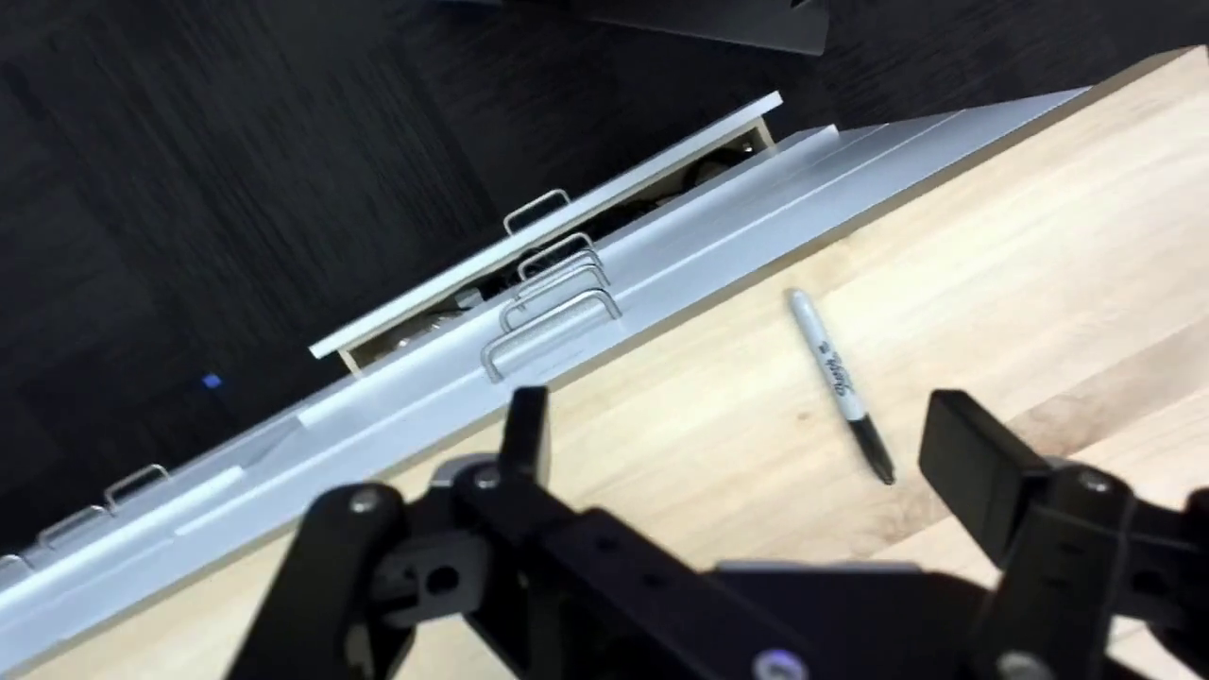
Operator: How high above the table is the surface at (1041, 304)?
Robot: 0 inches
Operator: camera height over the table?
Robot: 15 inches
